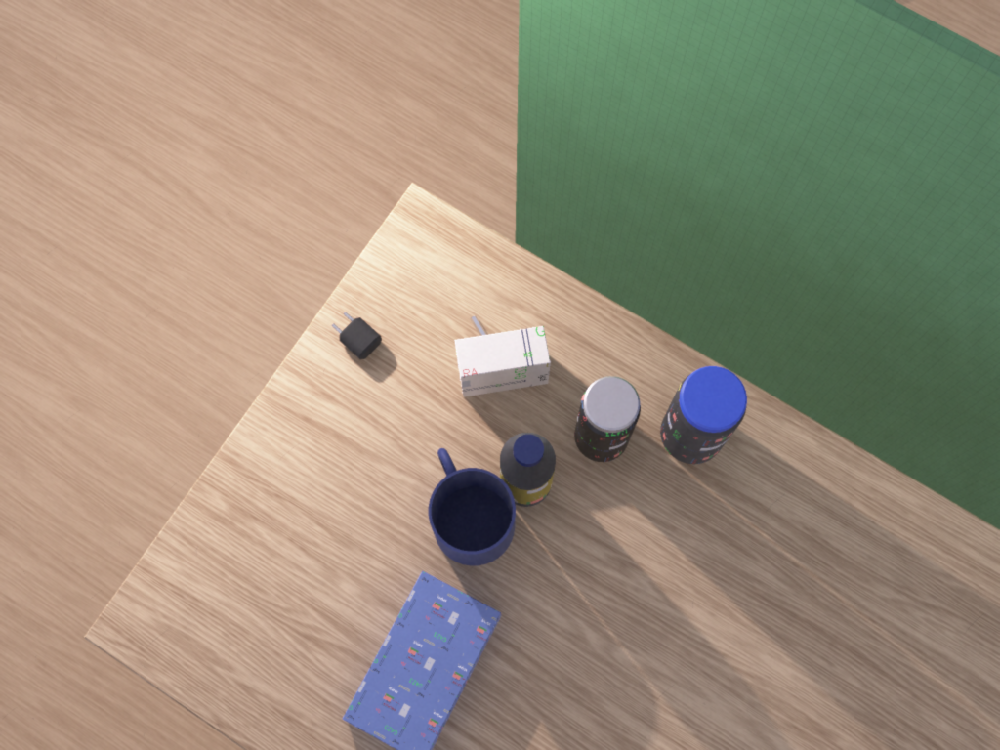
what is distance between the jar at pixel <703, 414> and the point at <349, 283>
The distance is about 0.45 m.

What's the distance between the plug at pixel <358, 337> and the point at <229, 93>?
Close to 1.31 m.

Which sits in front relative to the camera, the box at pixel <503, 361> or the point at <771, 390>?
The box at pixel <503, 361>, by the look of it.

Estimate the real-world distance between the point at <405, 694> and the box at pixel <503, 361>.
approx 0.36 m

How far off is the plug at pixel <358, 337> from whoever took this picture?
Somewhere near 1.36 m.

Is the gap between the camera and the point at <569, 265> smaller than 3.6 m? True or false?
true

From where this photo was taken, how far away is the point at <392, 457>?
Somewhere near 1.34 m.

